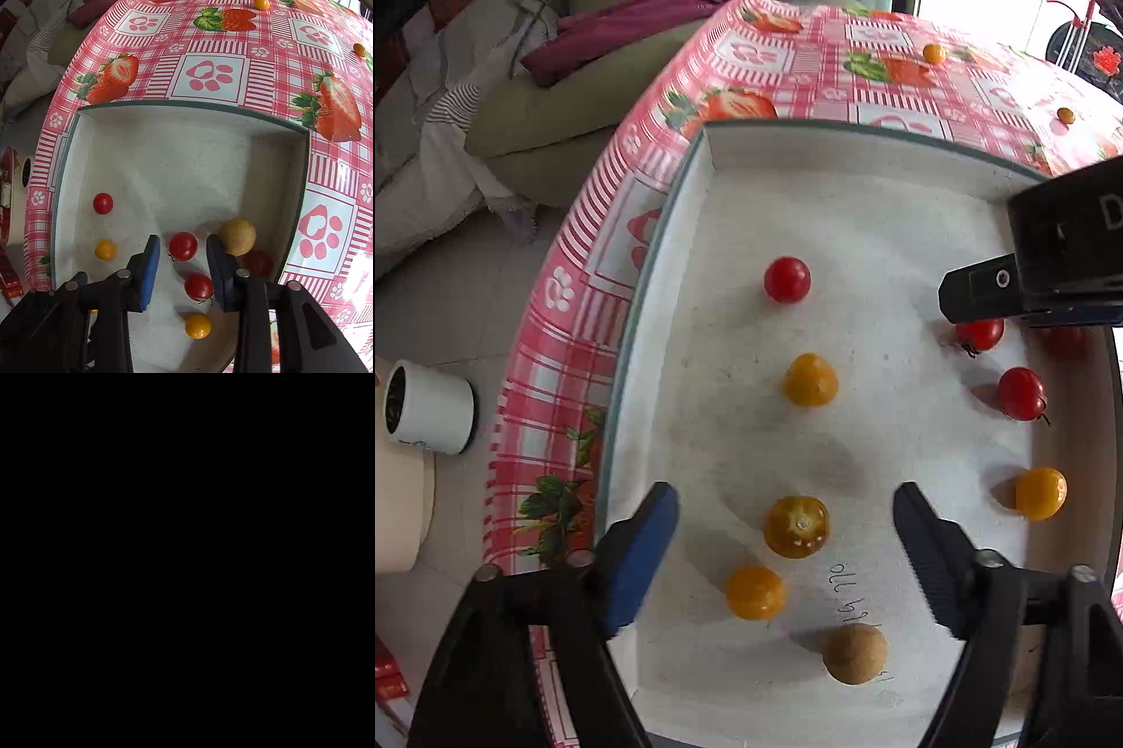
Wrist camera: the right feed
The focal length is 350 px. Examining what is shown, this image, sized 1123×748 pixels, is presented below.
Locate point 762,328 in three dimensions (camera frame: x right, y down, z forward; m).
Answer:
(0.006, -0.020, 0.153)

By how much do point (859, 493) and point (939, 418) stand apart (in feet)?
0.152

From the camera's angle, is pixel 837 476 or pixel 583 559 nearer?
pixel 583 559

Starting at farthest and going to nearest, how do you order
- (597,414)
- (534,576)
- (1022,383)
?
(597,414) > (1022,383) > (534,576)

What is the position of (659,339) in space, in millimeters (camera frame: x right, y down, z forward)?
(-39, -15, 150)

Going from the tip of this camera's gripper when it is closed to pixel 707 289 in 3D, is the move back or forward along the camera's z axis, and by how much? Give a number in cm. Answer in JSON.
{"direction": "forward", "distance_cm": 3.6}

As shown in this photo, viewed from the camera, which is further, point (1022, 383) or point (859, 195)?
point (859, 195)

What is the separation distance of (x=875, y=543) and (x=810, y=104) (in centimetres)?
28.5

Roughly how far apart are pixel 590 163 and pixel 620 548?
912 mm

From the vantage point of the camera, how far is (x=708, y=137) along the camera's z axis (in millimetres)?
163

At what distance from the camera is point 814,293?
0.155 meters

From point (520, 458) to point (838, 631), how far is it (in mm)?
139

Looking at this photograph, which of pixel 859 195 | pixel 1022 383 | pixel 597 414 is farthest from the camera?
pixel 859 195

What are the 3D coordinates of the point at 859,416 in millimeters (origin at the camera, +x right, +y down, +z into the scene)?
(44, 17, 136)

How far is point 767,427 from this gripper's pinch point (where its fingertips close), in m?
0.025

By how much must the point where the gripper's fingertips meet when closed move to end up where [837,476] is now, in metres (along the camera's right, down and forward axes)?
(0.021, -0.002, 0.003)

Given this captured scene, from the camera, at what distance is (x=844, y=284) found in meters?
0.154

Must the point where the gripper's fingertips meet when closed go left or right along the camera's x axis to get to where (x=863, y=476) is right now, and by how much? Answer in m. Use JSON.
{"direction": "right", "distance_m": 0.032}

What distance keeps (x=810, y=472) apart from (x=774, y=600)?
5.2 centimetres

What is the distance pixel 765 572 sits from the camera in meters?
0.114

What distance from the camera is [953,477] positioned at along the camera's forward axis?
123 mm

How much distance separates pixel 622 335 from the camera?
126 millimetres

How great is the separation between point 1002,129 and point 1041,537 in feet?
0.990

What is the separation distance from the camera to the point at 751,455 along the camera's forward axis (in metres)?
0.139

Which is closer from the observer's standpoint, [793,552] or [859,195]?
[793,552]

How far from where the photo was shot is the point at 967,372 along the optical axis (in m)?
0.135

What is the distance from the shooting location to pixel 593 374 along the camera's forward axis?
0.490 feet
